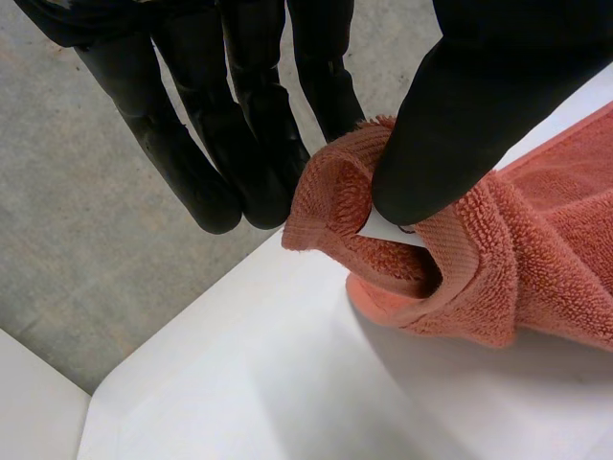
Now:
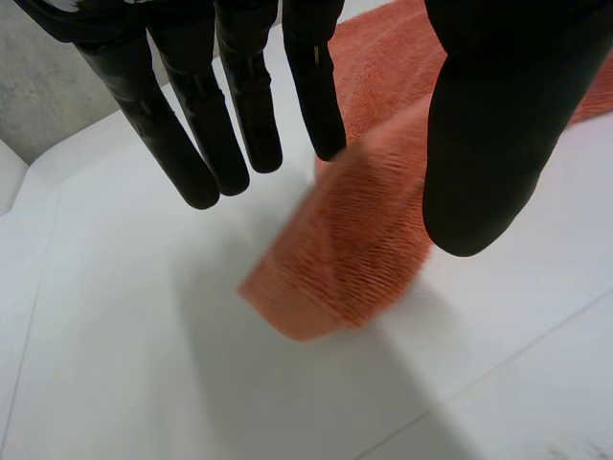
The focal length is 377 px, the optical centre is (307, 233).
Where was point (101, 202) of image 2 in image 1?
[150, 445]
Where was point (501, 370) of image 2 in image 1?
out of view
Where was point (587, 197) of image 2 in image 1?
[496, 442]
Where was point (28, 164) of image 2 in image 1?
[90, 394]
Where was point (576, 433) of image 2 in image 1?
out of view
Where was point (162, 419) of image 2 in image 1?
out of view
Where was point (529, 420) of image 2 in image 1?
out of view
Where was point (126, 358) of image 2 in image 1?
out of view
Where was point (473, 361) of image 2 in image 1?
out of view
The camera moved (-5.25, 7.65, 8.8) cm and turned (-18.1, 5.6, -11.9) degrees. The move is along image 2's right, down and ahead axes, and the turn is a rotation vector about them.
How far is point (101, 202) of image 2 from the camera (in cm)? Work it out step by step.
Same point in image 1: (150, 445)
Lens distortion: small
Corrected for the turn = (150, 445) rotated by (18.1, -5.6, 11.9) degrees = (97, 278)
Shift in y = 278 - 202 = 76 px
Pixels from centre = 278 - 233 = 45 px
Depth = (focal length × move down - pixels from centre × move ahead) / shift = (377 × 7.65 - 45 × 8.8) / 76 = (2884.05 - 396) / 76 = 2488.05 / 76 = 32.7 cm
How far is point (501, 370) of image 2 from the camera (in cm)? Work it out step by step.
Same point in image 1: out of view, so can't triangulate
Depth by eye ≈ 12.1 cm
